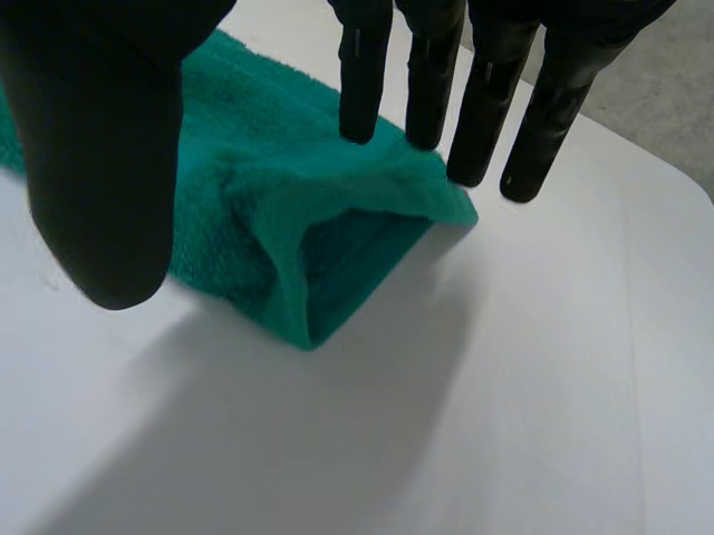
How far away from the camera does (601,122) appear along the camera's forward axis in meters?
0.575

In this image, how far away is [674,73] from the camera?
518 millimetres

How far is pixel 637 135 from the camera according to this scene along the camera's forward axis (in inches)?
22.34

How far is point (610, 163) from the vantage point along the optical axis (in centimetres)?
47.3

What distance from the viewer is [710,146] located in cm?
54.0

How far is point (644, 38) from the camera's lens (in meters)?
0.514

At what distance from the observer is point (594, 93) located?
1.843 feet

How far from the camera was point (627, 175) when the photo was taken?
0.465 meters

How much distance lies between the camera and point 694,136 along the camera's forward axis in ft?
1.775
